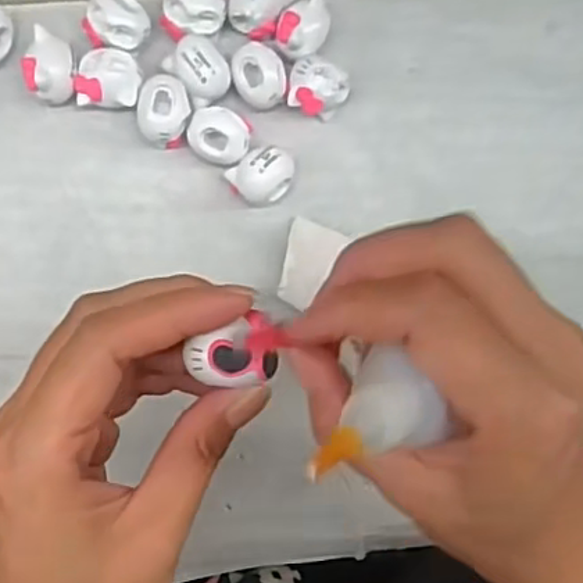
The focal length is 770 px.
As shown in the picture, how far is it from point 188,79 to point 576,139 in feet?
0.580

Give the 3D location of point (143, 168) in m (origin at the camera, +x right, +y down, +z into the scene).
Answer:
(-0.062, -0.049, 0.336)

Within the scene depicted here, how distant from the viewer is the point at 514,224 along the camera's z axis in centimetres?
35.9

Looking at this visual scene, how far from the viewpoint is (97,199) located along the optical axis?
0.332 m

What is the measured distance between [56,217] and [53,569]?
17.8cm

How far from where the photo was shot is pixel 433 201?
35.4 cm

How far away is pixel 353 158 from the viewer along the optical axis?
350 millimetres

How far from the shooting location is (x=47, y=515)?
181 mm

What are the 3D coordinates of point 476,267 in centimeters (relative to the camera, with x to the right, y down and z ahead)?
(4.3, -0.4, 18.5)

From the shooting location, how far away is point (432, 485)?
19.5cm

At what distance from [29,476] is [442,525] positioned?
0.107 m

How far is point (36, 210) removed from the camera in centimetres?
32.6

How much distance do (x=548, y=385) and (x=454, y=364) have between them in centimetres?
2.2

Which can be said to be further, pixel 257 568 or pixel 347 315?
pixel 257 568

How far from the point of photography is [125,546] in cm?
19.2

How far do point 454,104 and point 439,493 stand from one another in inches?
8.39

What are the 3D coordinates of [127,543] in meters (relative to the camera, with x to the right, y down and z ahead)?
(-0.043, 0.066, 0.193)

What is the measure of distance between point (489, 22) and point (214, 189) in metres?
0.140

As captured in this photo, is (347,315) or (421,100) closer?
(347,315)

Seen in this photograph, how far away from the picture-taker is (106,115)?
33.6 cm
